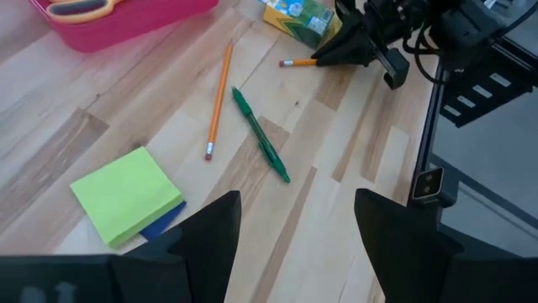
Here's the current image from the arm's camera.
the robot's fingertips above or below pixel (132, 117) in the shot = below
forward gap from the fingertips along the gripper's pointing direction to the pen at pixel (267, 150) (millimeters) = 224
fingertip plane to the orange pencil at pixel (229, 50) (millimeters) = 319
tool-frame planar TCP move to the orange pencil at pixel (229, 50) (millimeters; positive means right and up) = -72, 63
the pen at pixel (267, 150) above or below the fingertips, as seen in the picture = above
